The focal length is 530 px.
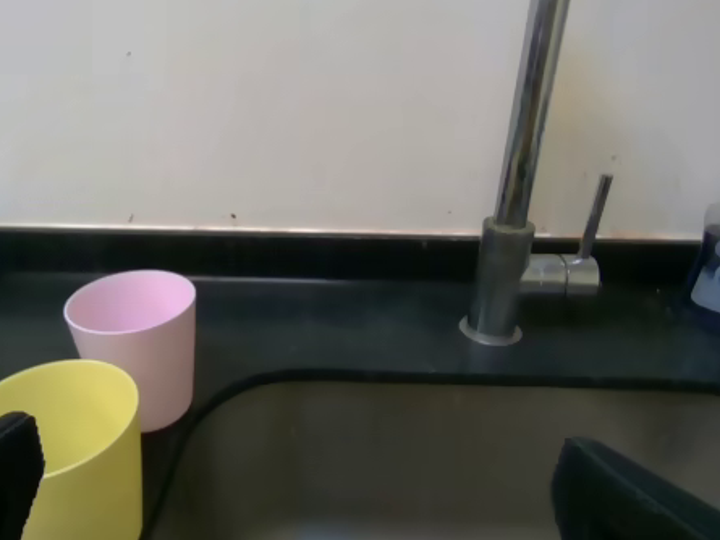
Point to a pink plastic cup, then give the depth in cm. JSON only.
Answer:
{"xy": [131, 343], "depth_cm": 27.5}

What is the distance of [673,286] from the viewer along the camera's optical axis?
21.52 inches

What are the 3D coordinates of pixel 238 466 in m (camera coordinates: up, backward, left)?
(-0.127, -0.336, 0.079)

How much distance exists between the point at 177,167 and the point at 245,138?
70 millimetres

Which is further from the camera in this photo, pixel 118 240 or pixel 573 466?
pixel 118 240

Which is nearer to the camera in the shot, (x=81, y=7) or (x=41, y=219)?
(x=81, y=7)

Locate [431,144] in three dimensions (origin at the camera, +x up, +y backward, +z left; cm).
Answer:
(11.3, -48.7, -6.2)

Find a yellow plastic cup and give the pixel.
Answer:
(57, 458)

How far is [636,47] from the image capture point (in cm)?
47.0

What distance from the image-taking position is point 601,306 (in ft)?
1.65

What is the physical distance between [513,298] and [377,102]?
20.1cm

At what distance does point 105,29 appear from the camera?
1.379ft

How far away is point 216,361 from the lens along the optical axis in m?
0.38

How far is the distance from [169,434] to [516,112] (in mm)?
316

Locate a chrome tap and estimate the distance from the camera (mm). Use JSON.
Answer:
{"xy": [523, 167], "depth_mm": 389}

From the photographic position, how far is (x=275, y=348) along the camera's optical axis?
405mm

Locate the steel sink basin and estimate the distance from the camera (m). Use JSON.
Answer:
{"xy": [429, 458], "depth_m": 0.355}

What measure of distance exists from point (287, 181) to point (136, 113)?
14.7cm

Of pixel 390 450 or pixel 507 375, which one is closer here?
pixel 390 450

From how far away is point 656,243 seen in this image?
1.748ft

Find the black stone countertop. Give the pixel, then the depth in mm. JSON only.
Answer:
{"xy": [332, 320], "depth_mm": 447}

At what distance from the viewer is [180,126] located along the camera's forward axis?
459mm
